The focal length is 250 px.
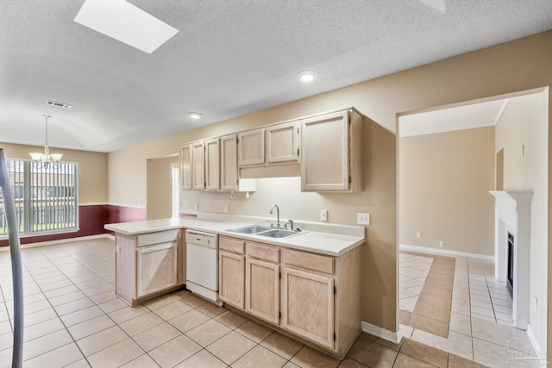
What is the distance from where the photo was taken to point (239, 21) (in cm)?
166

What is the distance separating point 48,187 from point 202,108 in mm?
5538

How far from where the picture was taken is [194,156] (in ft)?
12.7

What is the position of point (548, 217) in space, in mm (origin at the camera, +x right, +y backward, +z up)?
(1951, -1766, -241)

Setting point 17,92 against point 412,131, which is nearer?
point 17,92

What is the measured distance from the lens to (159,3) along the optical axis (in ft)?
4.91

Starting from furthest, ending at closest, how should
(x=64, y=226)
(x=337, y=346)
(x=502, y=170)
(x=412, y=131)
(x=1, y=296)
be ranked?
(x=64, y=226) → (x=412, y=131) → (x=502, y=170) → (x=1, y=296) → (x=337, y=346)

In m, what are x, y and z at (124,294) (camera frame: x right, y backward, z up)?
(-1.91, -3.11, -1.39)

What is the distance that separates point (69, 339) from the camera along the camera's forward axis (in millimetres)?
2314

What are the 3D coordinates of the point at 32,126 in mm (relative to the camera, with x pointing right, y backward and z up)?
(-4544, -4594, 1078)

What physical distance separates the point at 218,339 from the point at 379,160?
7.51 feet

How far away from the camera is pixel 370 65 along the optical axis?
219 centimetres

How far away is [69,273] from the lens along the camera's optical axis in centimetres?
409

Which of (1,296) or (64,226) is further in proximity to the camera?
(64,226)

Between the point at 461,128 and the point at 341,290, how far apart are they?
15.6 feet

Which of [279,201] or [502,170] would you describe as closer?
[279,201]

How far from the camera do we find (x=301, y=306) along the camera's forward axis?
2.21m

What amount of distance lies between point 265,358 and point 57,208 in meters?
6.91

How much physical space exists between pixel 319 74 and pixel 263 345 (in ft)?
8.44

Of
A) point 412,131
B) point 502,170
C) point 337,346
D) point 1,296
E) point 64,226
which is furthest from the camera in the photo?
point 64,226

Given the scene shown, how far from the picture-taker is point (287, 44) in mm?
1901

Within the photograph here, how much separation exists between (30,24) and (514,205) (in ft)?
15.0

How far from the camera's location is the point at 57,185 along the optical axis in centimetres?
625
